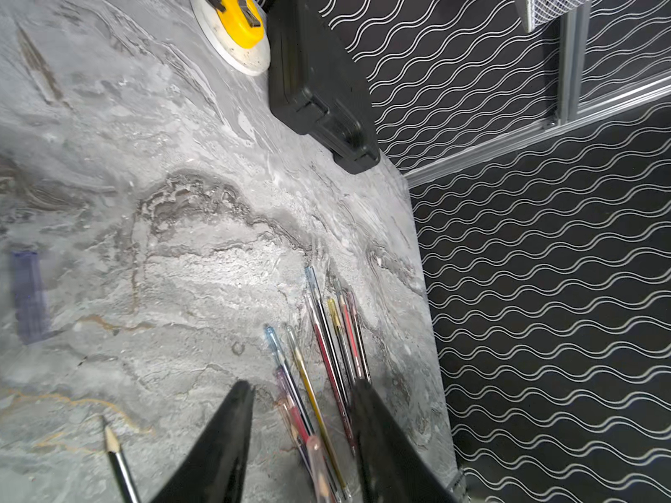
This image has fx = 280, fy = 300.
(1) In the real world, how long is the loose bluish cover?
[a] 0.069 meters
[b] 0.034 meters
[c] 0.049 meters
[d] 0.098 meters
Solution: [c]
